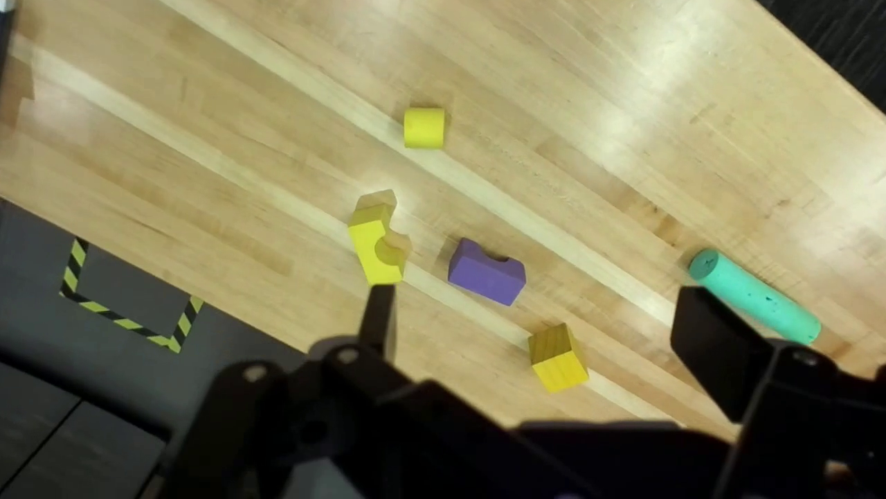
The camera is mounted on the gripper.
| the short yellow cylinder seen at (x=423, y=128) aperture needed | 4 centimetres |
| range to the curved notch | 53 centimetres |
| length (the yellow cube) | 7 centimetres |
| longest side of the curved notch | 8 centimetres |
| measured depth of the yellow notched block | 53 centimetres |
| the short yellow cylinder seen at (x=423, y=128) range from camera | 46 centimetres |
